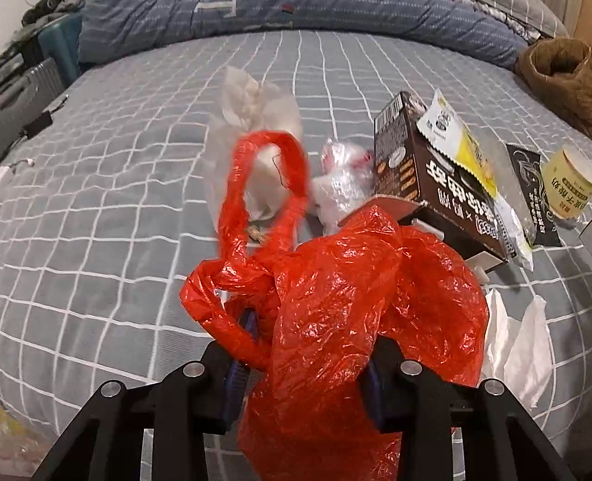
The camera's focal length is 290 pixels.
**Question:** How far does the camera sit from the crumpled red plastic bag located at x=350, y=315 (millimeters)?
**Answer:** 82

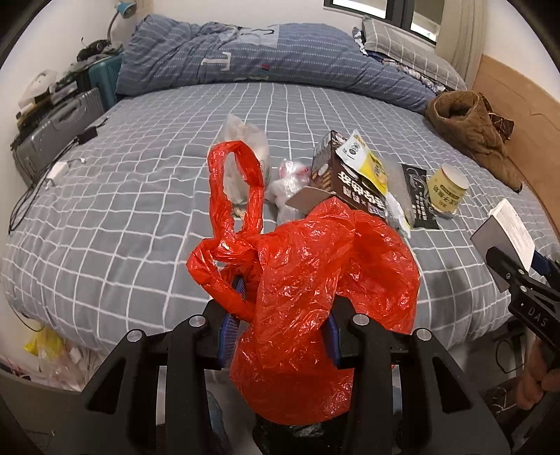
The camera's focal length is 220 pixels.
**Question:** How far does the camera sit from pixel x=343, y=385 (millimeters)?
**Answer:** 76

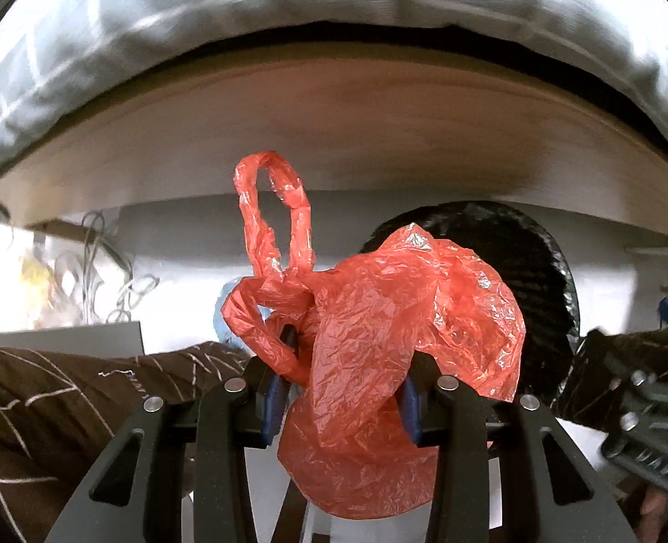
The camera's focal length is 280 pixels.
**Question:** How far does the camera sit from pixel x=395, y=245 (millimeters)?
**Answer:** 100

